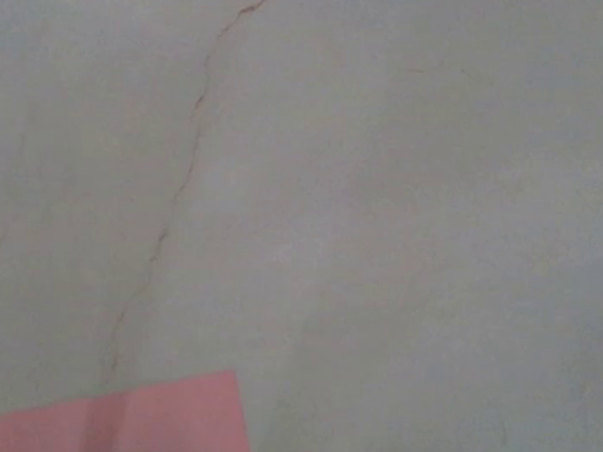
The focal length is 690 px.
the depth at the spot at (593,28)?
roughly 7.3in
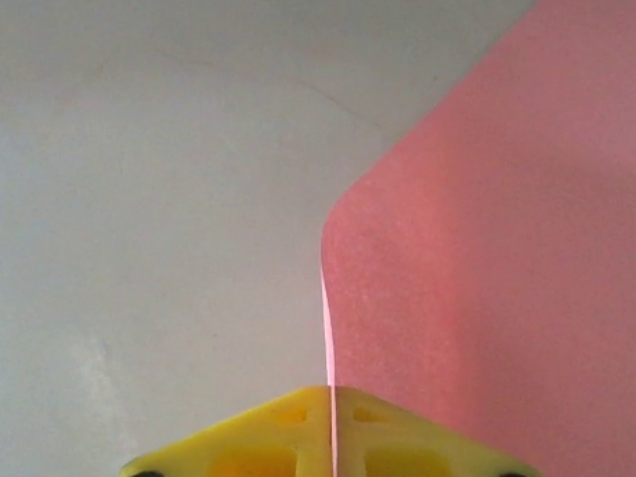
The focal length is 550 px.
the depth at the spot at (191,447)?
roughly 2.8in
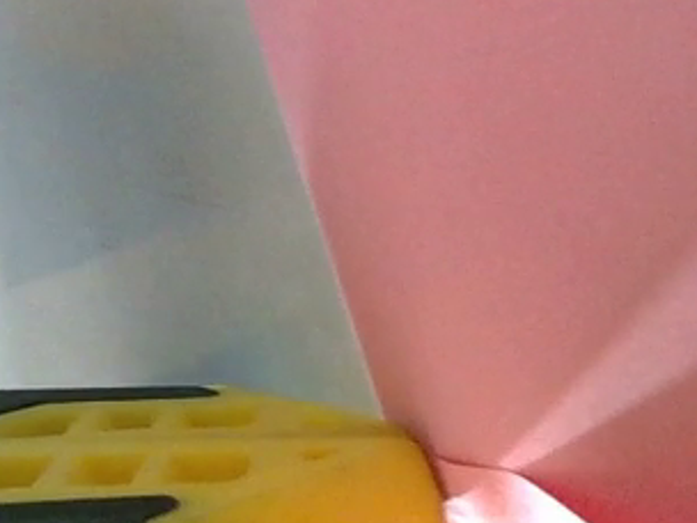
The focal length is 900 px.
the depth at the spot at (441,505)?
roughly 4.8in
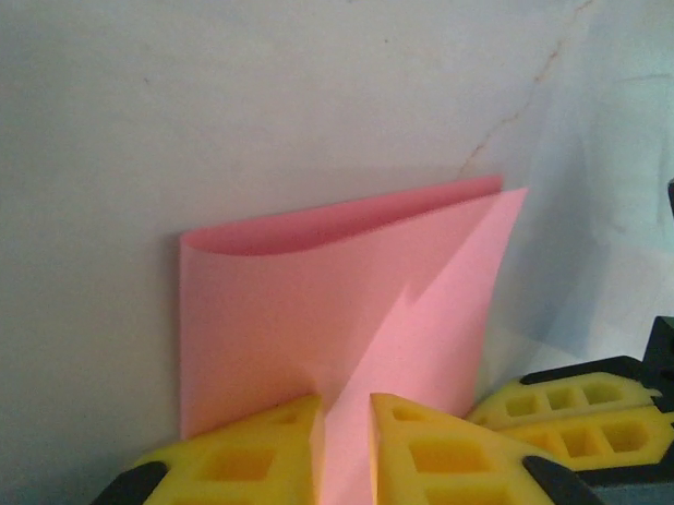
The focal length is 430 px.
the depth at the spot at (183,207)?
roughly 2.5in
